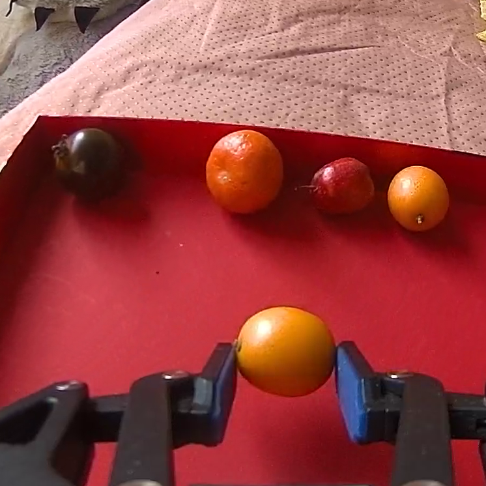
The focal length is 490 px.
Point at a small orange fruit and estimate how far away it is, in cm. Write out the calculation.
Location: (419, 197)
Edges: (417, 165), (417, 232)
Apparent size = 232 - 165 = 67 px
Physical size ~ 3.5 cm
Depth = focal length * physical size / apparent size = 490 * 3.5 / 67 = 25.6 cm
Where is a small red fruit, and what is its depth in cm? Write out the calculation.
Location: (342, 185)
Edges: (311, 197), (371, 177)
Apparent size = sqrt((371 - 311)**2 + (197 - 177)**2) = 63 px
Physical size ~ 3.3 cm
Depth = focal length * physical size / apparent size = 490 * 3.3 / 63 = 25.7 cm
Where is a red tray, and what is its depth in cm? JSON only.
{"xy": [145, 292], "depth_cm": 21.4}
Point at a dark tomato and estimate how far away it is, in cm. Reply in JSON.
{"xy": [90, 163], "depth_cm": 22.7}
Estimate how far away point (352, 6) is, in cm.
44.4
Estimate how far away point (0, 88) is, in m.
0.653
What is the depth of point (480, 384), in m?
0.200
